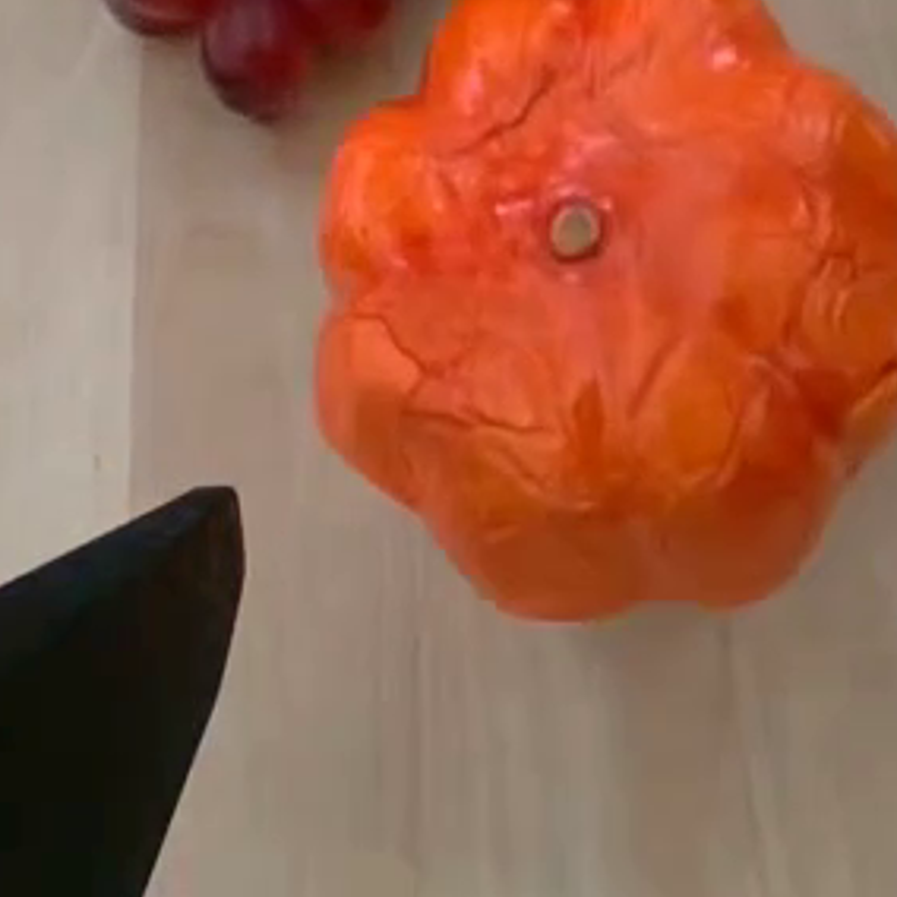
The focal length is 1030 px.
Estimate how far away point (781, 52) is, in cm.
11.4
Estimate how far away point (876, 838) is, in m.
0.138
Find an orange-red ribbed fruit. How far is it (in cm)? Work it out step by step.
Location: (617, 279)
Edges: (413, 510), (829, 73)
Apparent size = sqrt((829 - 413)**2 + (510 - 73)**2) = 603 px
Actual size ~ 6.7 cm
Depth = focal length * actual size / apparent size = 1030 * 6.7 / 603 = 11.4 cm
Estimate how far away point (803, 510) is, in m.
0.108
